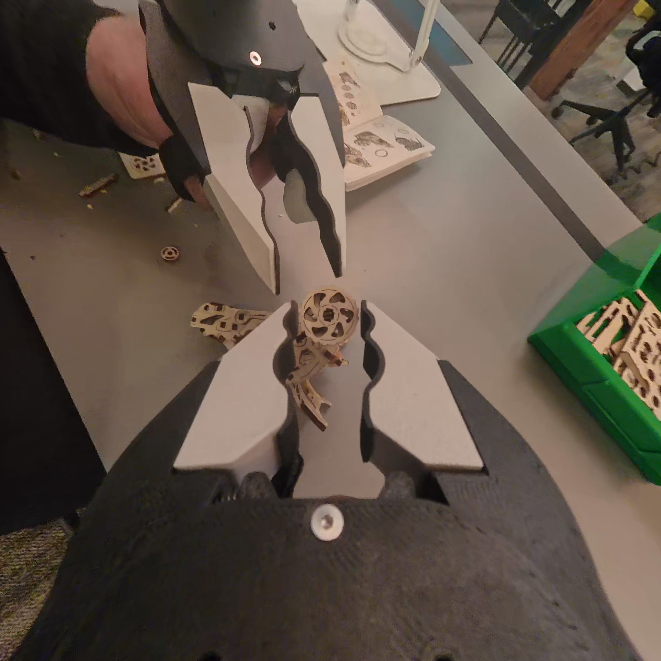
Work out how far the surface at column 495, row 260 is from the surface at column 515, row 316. Best guess: 7.3 centimeters.
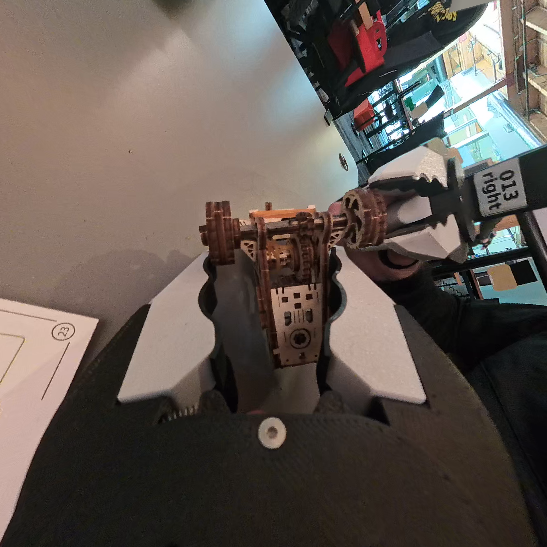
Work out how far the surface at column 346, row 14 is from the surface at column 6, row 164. Best guess: 154.4 centimeters.
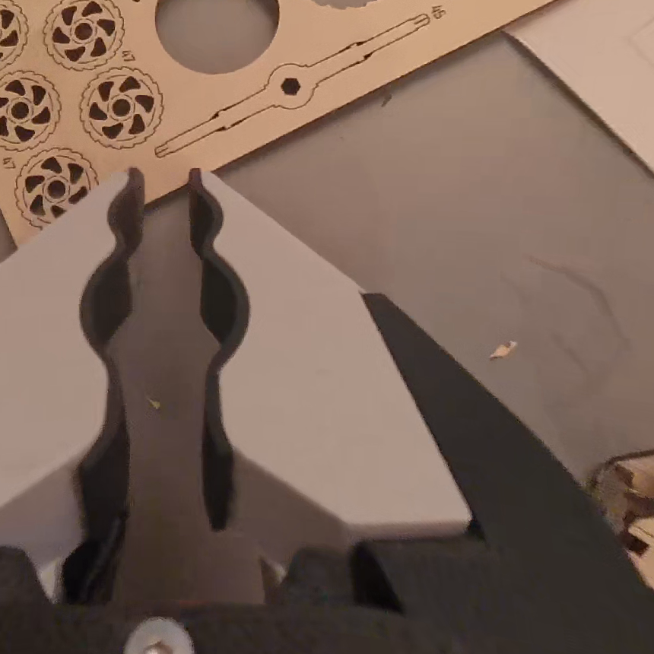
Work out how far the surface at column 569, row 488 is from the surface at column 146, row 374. Best guess: 9.7 centimeters.
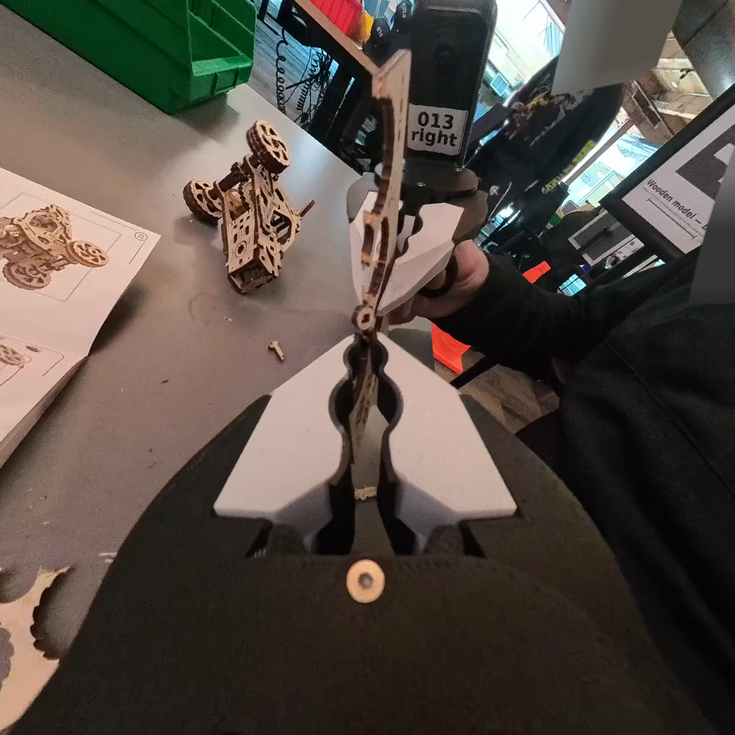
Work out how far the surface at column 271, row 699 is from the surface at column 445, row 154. Best guess: 27.6 centimeters.
